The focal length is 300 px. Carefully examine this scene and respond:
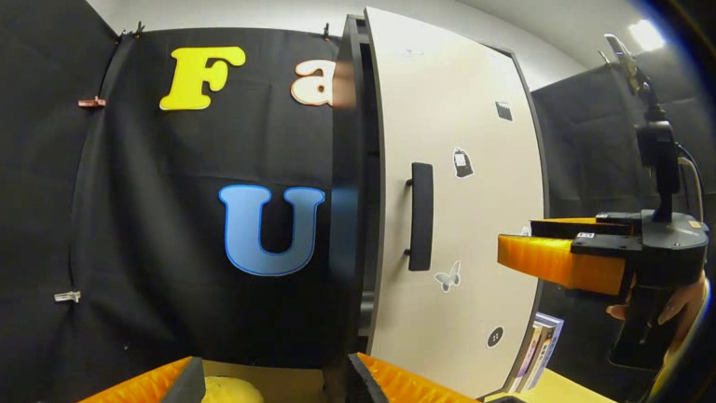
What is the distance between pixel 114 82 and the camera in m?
0.710

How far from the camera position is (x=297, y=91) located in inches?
36.77

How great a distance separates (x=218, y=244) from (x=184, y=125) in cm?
44.7

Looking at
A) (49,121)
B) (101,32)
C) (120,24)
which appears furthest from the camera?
(120,24)

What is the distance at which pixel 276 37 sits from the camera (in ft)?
3.100

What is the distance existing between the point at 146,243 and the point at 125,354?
47.2 centimetres

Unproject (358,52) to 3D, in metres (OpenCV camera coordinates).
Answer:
(0.019, -0.291, 0.465)

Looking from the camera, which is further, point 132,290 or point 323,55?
point 323,55

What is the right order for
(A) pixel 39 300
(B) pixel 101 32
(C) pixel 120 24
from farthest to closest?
(C) pixel 120 24 > (B) pixel 101 32 > (A) pixel 39 300

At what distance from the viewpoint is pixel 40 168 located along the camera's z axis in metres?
0.444

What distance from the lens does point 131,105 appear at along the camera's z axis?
73.7cm

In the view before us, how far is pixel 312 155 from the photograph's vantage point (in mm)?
905

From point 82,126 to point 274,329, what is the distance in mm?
985

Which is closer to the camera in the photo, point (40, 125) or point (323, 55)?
point (40, 125)

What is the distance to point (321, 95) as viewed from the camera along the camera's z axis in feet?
3.145

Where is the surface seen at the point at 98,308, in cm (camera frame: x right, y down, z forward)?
(-80.3, 39.2, 62.3)

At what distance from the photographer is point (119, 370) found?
608 mm

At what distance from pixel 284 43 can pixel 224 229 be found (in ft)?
2.615

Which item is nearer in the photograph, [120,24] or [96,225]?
[96,225]

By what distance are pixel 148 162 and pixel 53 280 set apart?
52.0 cm

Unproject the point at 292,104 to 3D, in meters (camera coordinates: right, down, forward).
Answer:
(-0.198, -0.361, 0.915)

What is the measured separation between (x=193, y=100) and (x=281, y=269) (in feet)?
2.228

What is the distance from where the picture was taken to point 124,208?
70.7 cm
